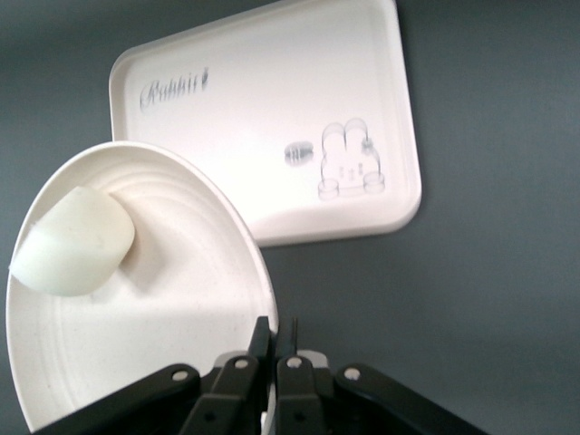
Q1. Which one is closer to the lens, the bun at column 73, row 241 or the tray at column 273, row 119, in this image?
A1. bun

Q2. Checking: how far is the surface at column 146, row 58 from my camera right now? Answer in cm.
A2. 38.0

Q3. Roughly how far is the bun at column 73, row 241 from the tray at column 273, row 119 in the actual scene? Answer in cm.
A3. 21.4

